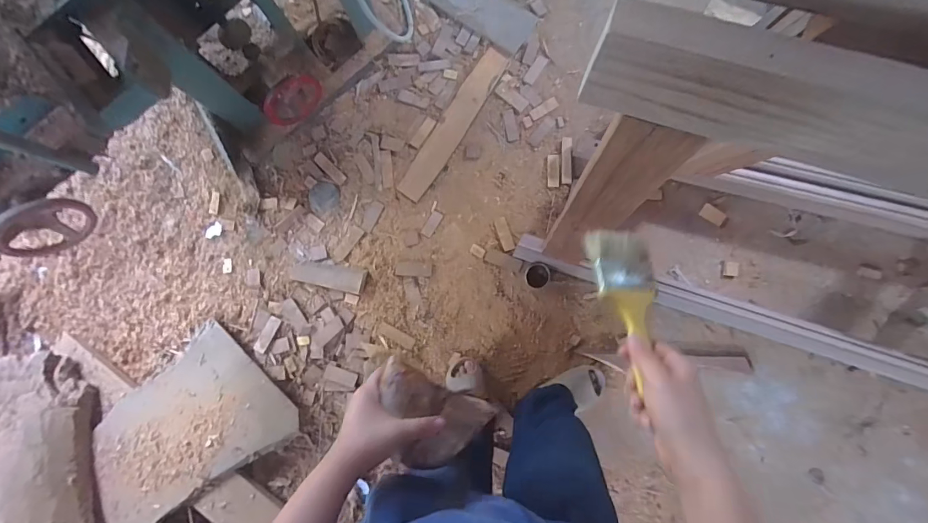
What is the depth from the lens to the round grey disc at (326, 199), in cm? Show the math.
Edge pixels: (323, 180), (323, 217)
Real size parallel to the image plane ≈ 12.2 cm
Apparent size = 217 − 180 = 37 px
Focal length ≈ 420 px
Distance from the camera = focal length × real size ÷ apparent size = 420 × 12.2 ÷ 37 = 138.5 cm
